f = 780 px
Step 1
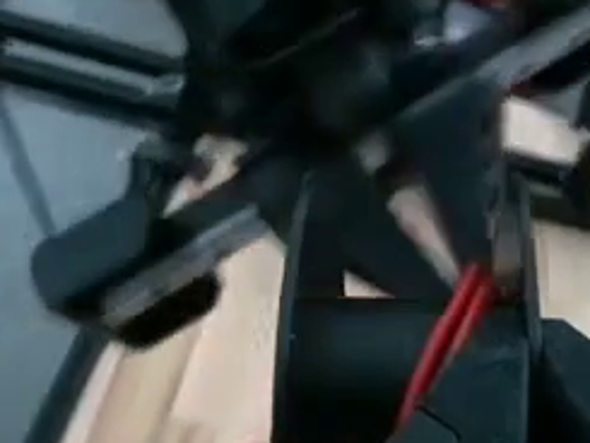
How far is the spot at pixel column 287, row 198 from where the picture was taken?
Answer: Around 8.1 inches
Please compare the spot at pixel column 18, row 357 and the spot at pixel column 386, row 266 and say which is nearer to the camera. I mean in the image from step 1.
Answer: The spot at pixel column 386, row 266
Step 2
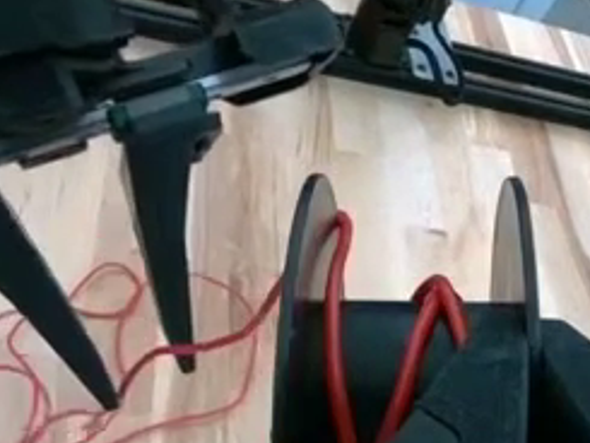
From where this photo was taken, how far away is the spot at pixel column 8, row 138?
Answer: Around 9.4 inches
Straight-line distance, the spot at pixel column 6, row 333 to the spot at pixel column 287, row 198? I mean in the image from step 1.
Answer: Around 51.5 inches
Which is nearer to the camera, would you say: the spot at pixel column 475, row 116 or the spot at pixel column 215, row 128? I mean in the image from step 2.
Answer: The spot at pixel column 215, row 128
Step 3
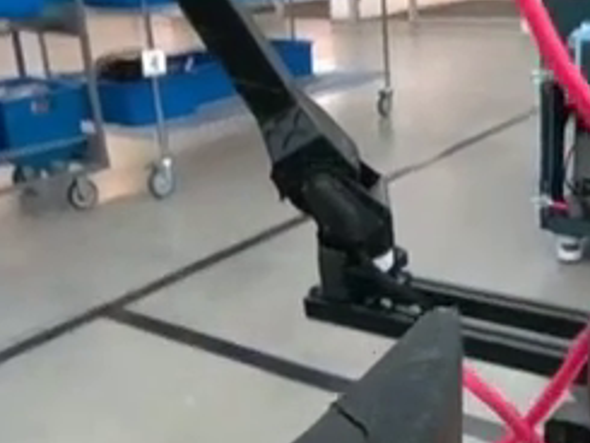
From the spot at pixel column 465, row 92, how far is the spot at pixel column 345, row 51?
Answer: Around 32.7 inches
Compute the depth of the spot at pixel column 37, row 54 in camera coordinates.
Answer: Around 145.9 inches
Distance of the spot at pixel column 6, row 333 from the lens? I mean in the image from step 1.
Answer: Around 55.7 inches
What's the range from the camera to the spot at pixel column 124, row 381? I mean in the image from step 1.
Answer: Around 20.6 inches
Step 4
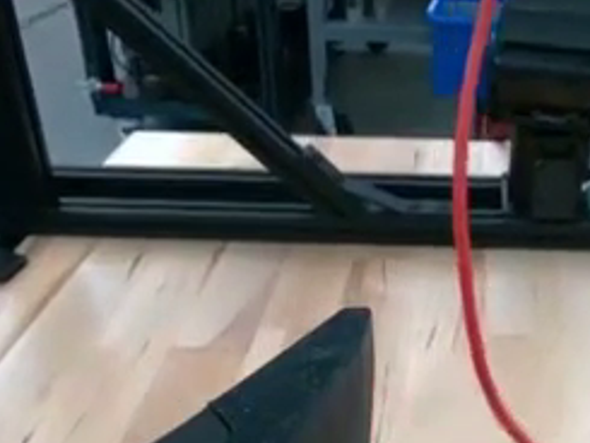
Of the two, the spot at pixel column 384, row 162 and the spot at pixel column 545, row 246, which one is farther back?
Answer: The spot at pixel column 384, row 162
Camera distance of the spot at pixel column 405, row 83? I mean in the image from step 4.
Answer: Around 114.9 inches
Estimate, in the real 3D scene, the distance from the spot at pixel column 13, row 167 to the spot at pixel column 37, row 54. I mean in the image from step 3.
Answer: Around 21.5 inches
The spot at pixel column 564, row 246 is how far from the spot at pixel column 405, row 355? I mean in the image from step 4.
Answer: Around 6.1 inches
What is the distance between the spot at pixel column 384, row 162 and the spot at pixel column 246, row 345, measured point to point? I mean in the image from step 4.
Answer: Around 9.9 inches
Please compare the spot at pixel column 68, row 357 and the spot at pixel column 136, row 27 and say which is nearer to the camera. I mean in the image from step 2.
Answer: The spot at pixel column 68, row 357
